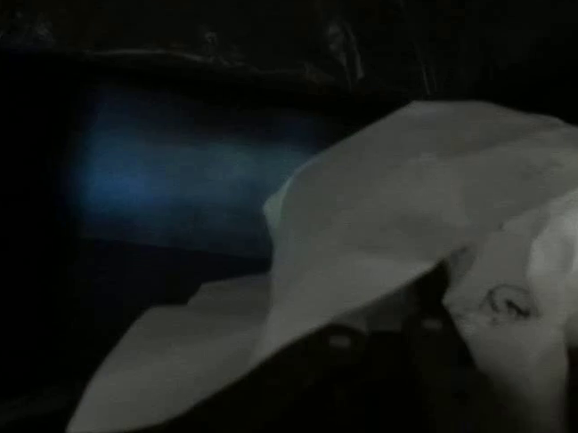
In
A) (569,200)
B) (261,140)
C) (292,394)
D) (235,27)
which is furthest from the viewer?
(261,140)

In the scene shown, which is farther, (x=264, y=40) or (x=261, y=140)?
(x=261, y=140)

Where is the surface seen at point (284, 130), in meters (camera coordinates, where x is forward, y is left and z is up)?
(0.605, 0.004, 0.080)

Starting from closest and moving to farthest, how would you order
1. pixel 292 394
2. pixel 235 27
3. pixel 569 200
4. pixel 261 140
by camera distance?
pixel 292 394 < pixel 569 200 < pixel 235 27 < pixel 261 140

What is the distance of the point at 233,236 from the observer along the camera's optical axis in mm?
645

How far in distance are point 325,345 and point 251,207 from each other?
0.521 metres

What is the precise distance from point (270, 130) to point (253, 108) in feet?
0.082

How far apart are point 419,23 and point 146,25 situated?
19.2cm

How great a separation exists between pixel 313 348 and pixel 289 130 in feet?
1.642

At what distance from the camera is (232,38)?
1.536 ft

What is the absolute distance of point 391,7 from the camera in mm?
451

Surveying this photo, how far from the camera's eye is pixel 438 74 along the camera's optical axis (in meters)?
0.454

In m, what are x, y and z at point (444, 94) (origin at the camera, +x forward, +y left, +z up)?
(0.455, -0.111, 0.087)

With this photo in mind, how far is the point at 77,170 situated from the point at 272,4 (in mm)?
274

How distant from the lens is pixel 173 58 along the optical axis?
0.477m

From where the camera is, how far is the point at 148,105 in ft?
1.992

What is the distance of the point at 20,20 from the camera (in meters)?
0.465

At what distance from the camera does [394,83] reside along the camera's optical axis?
1.541 ft

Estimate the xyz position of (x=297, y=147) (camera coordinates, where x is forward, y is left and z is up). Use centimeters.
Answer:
(61.0, -0.8, 6.5)

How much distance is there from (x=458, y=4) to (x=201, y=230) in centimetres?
34.1

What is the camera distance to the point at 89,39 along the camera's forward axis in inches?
18.59

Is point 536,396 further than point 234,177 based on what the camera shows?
No
